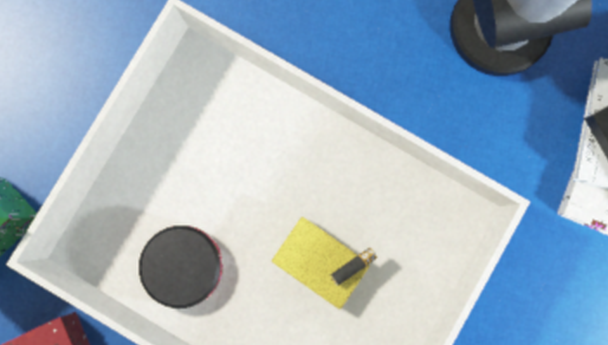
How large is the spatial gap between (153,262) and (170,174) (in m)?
0.099

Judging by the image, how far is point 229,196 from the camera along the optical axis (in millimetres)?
1100

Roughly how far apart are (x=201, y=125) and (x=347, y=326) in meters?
0.263

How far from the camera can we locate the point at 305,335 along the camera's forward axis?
3.583ft

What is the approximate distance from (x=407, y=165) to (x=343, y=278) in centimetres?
14.6

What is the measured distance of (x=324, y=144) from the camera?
1102 mm

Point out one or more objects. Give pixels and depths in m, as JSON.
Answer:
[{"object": "can", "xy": [181, 266], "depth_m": 1.062}, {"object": "battery", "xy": [354, 266], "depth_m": 1.043}]

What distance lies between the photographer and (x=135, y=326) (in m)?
1.016

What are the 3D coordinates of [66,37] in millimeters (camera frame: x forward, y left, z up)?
(1114, 260, 148)

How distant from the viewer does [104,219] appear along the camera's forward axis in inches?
43.32

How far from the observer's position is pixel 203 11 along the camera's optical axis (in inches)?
43.86

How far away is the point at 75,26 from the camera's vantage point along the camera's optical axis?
111.5 centimetres

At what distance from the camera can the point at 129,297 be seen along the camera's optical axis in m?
1.096

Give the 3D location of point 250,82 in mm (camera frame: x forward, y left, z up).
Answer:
(1106, 58, 98)
